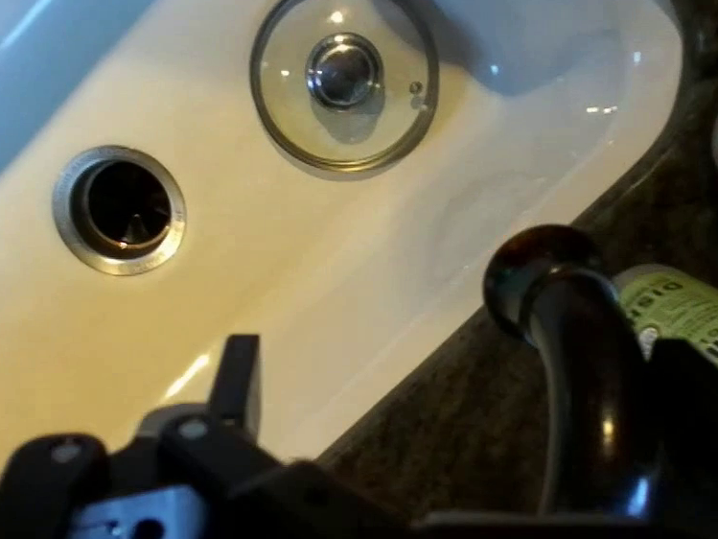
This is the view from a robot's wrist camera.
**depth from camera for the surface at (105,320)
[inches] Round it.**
Roughly 25 in.

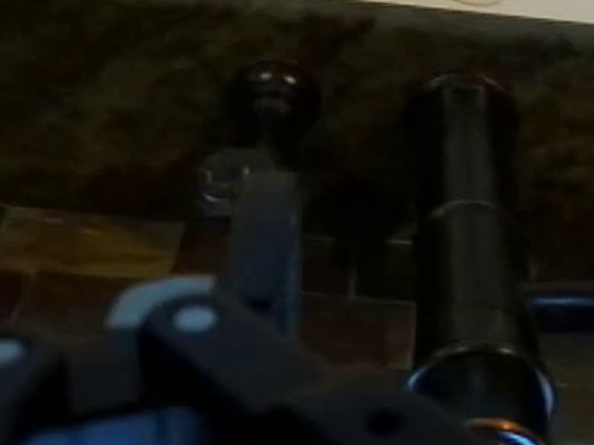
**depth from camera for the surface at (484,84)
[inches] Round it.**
Roughly 22 in.

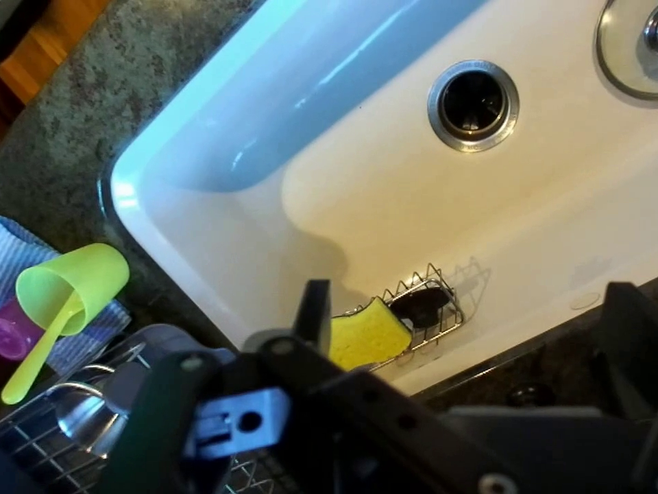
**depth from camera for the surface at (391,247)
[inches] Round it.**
Roughly 29 in.

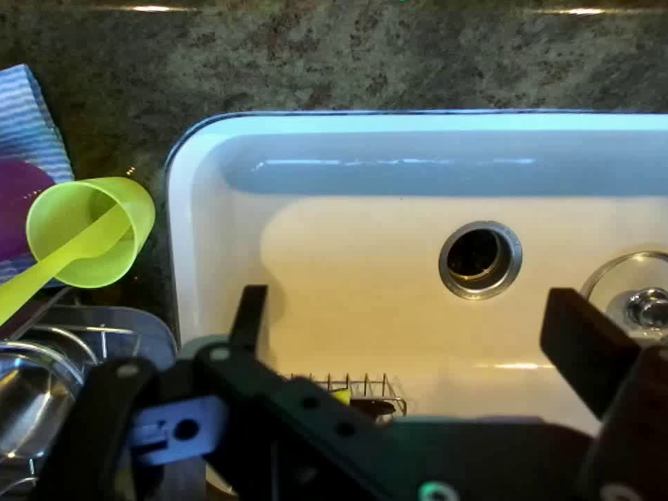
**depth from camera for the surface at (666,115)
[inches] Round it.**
Roughly 17 in.

